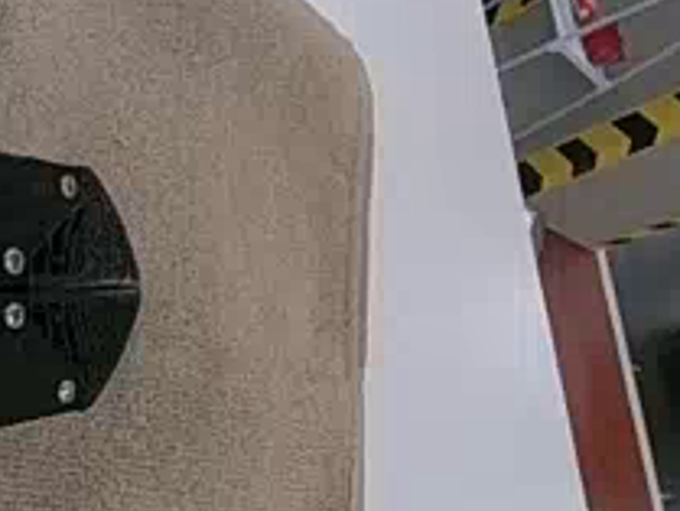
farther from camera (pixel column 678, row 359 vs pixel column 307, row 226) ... pixel column 678, row 359
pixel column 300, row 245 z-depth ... 12 inches
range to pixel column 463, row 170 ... 17 inches
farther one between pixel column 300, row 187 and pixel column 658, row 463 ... pixel column 658, row 463
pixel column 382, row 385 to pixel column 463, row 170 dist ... 7 inches
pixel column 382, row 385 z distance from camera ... 12 inches
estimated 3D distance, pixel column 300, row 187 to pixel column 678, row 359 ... 142 inches
